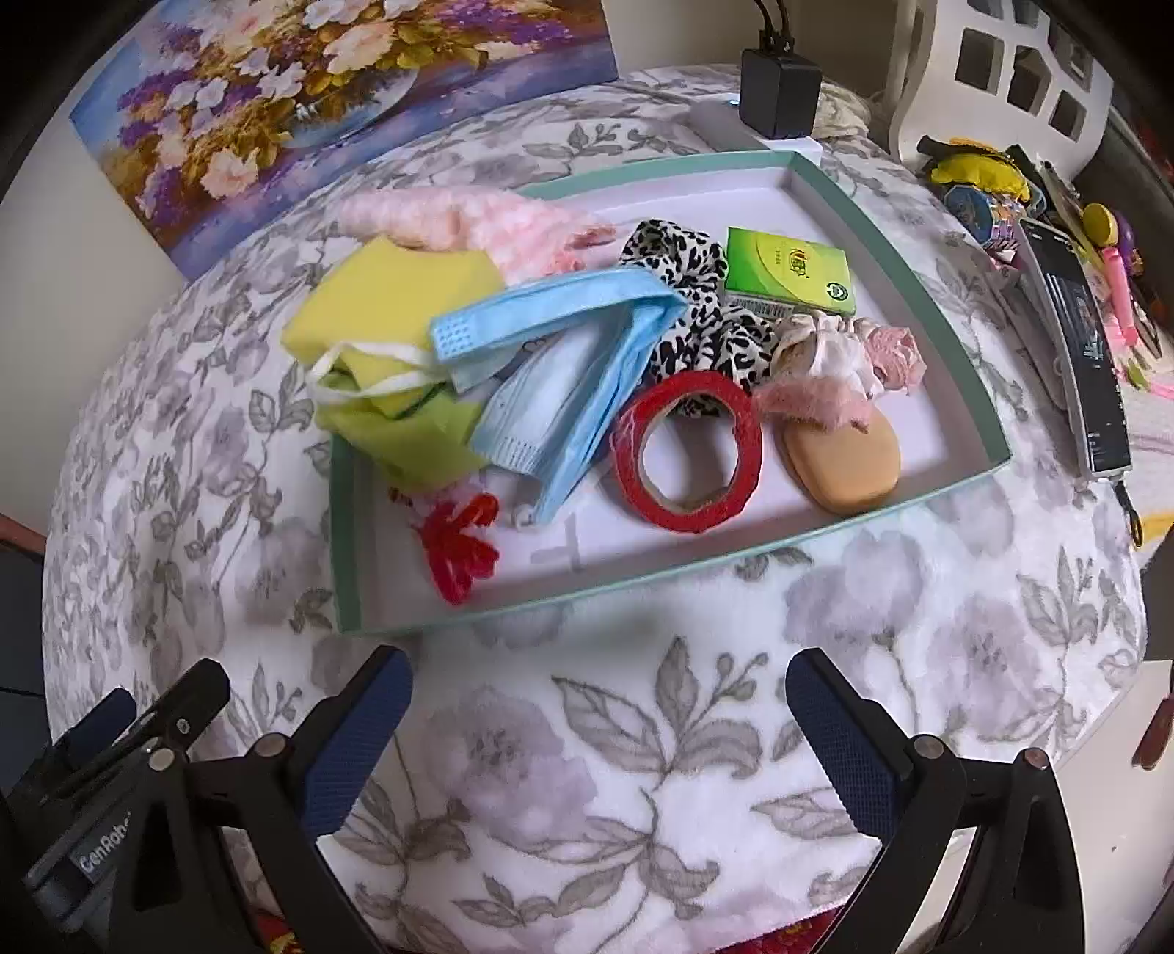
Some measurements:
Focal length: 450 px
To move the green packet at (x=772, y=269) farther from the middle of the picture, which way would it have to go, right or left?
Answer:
right
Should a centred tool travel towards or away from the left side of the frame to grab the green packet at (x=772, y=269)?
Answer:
away from
